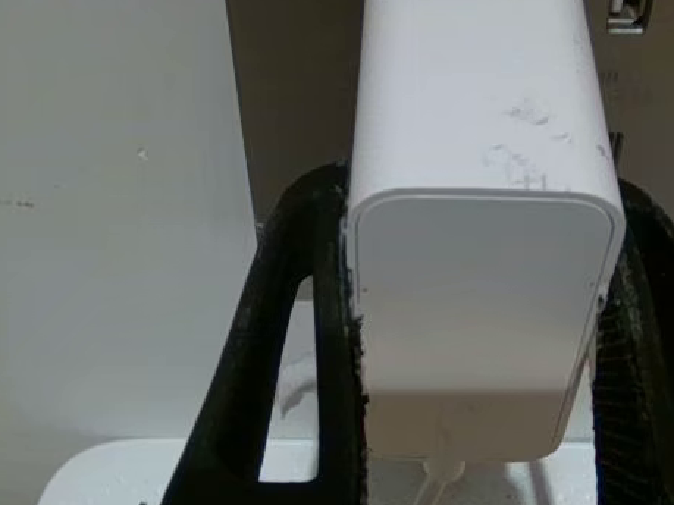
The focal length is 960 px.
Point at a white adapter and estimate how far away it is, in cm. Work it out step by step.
Pixel: (483, 223)
Opposite edges: (350, 200), (621, 207)
Apparent size = √((621 − 350)² + (207 − 200)²) = 271 px
Physical size ≈ 2.9 cm
Depth = focal length × physical size / apparent size = 960 × 2.9 / 271 = 10.3 cm
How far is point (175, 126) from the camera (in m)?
0.17
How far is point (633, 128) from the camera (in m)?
0.15
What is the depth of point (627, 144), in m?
0.16
